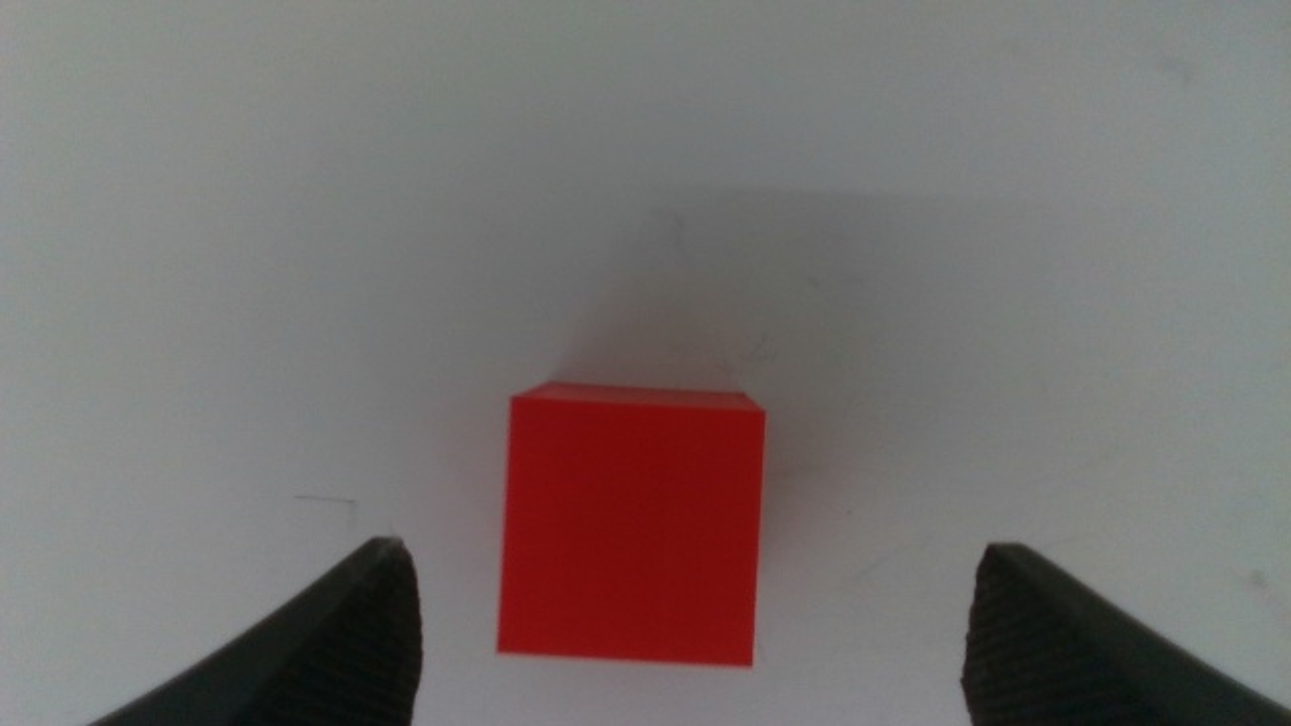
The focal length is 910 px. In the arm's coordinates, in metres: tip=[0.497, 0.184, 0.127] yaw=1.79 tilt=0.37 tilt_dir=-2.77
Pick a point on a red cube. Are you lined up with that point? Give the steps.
Red cube: pixel (634, 466)
Spot straight below the gripper: (696, 534)
Error right in the image: about -0.011 m
Error up in the image: about 0.013 m
Image right, in the arm's axes = (cos(yaw), sin(yaw)) = (cos(1.79), sin(1.79)) = (-0.217, 0.976)
Image up, in the arm's axes = (-sin(yaw), cos(yaw)) = (-0.976, -0.217)
Move = error right * image right + error up * image up = -0.011 * (-0.217, 0.976) + 0.013 * (-0.976, -0.217) = (-0.010, -0.014) m
New position = tip + move = (0.497, 0.184) + (-0.010, -0.014) = (0.487, 0.170) m
Length of the move = sqrt((-0.010)^2 + (-0.014)^2) = 0.017 m
Lined up (within 0.02 m)? 0.017 < 0.02, so yes
